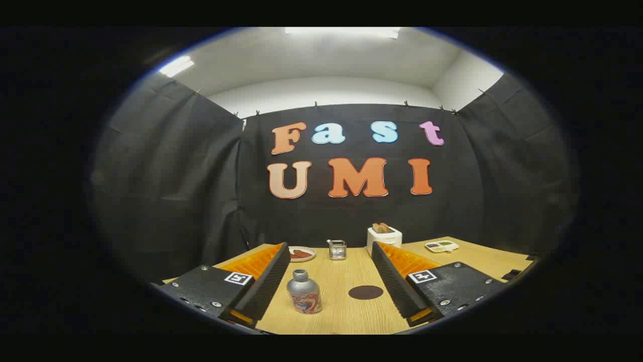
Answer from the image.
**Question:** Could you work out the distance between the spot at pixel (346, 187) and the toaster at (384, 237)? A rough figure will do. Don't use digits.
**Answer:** Thirty-nine centimetres.

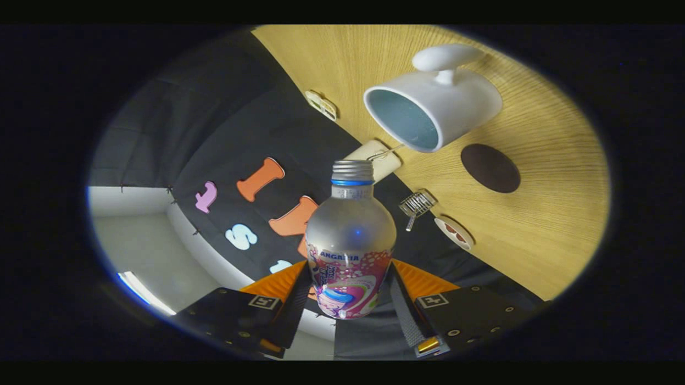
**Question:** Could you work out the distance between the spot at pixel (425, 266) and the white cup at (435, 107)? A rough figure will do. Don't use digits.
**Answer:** One hundred one centimetres.

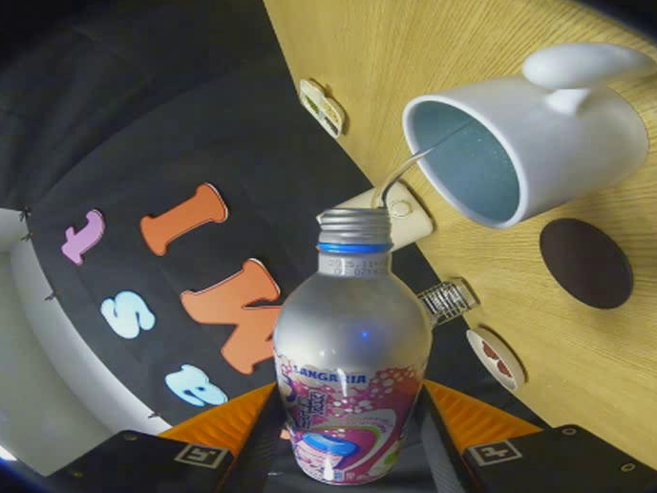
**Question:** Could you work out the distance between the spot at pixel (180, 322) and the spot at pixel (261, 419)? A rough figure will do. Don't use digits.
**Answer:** Seventy-four centimetres.

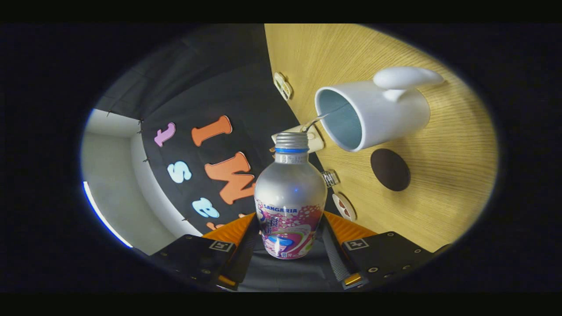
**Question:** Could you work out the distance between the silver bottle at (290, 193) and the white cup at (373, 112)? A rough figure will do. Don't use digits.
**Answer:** Eight centimetres.

